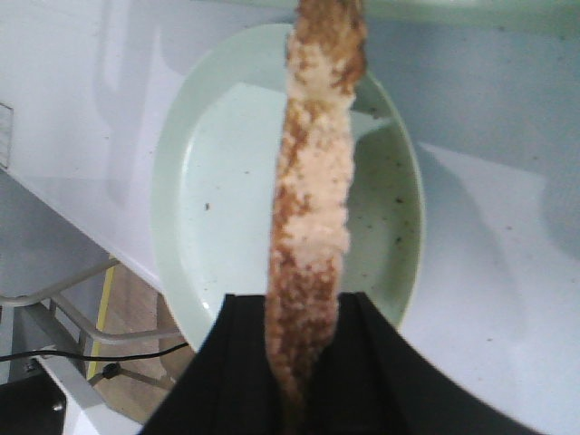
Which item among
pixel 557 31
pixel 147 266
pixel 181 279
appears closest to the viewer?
pixel 557 31

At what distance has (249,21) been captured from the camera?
25.8cm

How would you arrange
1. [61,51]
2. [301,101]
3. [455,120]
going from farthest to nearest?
[61,51] → [455,120] → [301,101]

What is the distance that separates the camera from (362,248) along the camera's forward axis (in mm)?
205

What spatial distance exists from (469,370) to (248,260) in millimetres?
126

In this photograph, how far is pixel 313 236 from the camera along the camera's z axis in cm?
7.7

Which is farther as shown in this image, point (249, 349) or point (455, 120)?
point (455, 120)

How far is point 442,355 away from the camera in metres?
0.186

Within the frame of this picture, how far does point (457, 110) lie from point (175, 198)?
0.602ft

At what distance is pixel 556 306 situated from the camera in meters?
0.161

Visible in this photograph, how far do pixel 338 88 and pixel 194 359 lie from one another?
5.6 centimetres

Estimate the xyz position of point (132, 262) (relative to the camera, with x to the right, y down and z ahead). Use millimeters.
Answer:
(-120, 43, 349)

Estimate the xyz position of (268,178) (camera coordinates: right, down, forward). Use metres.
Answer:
(-0.010, -0.015, 0.243)

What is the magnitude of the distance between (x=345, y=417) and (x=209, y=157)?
8.69 inches

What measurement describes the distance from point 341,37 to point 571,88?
0.123 metres

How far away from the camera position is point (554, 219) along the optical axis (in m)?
0.160

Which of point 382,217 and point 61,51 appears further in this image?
point 61,51

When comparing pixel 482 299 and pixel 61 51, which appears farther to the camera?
pixel 61 51

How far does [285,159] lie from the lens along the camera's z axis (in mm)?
77

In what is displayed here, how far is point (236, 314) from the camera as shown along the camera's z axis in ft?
0.326

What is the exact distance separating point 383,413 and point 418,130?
0.459 feet

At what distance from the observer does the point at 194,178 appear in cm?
28.5

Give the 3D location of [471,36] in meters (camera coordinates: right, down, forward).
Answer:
(0.072, -0.066, 0.176)
